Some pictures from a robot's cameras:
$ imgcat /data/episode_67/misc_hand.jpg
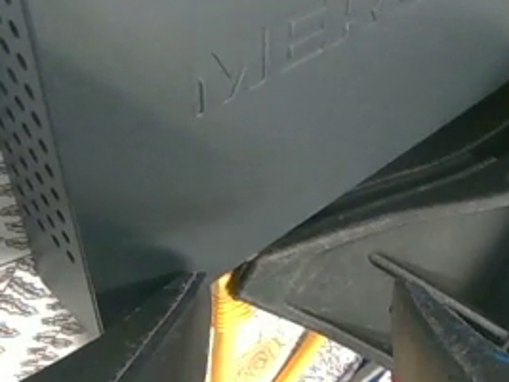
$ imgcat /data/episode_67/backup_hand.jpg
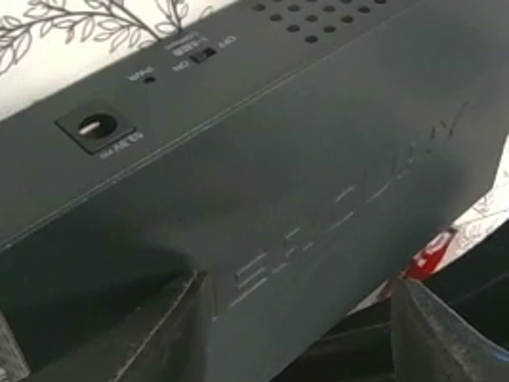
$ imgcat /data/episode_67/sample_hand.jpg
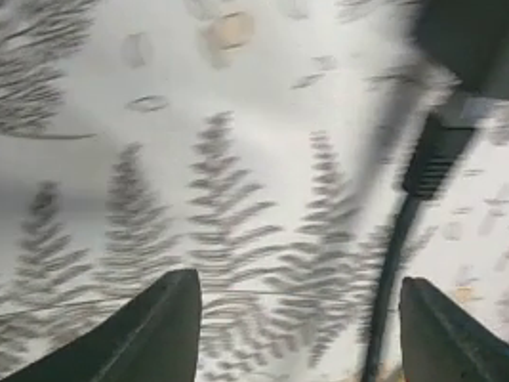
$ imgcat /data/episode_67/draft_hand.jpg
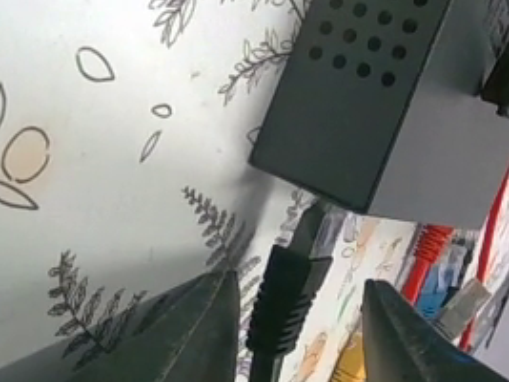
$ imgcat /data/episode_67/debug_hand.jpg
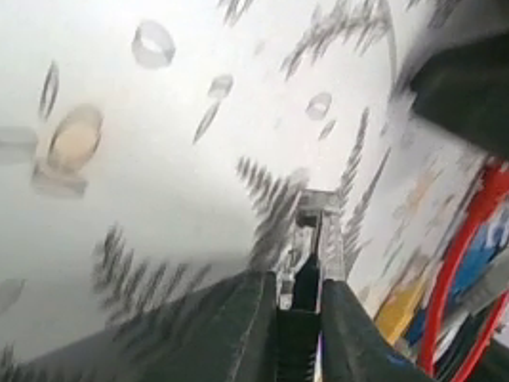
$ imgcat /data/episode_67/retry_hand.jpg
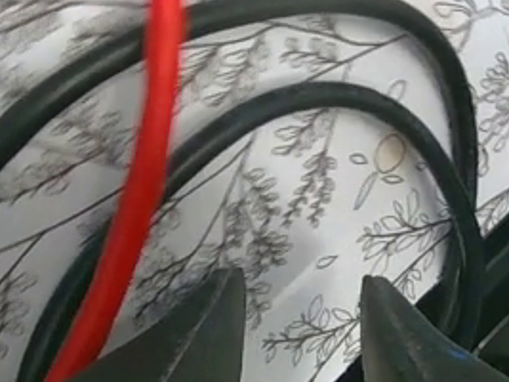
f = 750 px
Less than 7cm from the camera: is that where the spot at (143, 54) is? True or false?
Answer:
false
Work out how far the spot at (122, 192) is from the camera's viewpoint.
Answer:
12.8cm
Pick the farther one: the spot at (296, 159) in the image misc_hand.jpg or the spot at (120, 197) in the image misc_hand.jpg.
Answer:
the spot at (296, 159) in the image misc_hand.jpg
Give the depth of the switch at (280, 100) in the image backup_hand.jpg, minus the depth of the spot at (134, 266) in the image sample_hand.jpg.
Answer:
-3.3cm
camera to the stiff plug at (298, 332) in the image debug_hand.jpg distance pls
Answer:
13.2cm
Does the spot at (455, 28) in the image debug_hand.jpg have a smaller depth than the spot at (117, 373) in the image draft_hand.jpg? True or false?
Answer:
false
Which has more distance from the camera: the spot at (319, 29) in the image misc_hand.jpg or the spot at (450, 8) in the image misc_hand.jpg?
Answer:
the spot at (450, 8) in the image misc_hand.jpg
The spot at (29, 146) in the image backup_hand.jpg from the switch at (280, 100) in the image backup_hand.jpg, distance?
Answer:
4.5cm
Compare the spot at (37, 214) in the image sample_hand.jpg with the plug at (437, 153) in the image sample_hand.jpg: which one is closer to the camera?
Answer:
the spot at (37, 214) in the image sample_hand.jpg
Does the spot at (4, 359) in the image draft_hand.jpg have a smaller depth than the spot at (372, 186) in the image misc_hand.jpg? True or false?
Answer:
true
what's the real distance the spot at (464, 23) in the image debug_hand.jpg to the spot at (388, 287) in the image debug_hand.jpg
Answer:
10.7cm
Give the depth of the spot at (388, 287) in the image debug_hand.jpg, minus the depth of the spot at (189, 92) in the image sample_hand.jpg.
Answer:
10.6cm
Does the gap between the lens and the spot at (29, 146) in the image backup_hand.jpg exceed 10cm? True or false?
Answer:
true
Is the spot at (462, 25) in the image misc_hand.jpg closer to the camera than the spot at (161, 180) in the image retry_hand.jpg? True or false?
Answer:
false
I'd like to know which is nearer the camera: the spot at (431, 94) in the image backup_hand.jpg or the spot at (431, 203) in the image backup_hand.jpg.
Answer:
the spot at (431, 94) in the image backup_hand.jpg
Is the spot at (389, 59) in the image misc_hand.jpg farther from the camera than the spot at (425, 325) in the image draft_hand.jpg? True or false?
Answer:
true
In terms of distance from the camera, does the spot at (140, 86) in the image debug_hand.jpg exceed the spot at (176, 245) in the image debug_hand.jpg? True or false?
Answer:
false
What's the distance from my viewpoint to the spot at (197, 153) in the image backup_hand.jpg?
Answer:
13.1cm
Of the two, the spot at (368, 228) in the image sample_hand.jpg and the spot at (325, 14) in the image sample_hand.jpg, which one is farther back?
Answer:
the spot at (368, 228) in the image sample_hand.jpg
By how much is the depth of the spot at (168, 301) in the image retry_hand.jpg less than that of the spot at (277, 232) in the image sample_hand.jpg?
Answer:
4.4cm
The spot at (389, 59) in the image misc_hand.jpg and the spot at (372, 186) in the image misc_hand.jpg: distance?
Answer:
4.1cm
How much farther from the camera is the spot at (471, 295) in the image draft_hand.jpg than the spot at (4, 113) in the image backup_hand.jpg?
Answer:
21.0cm
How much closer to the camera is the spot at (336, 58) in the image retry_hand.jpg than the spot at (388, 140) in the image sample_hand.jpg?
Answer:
4.0cm
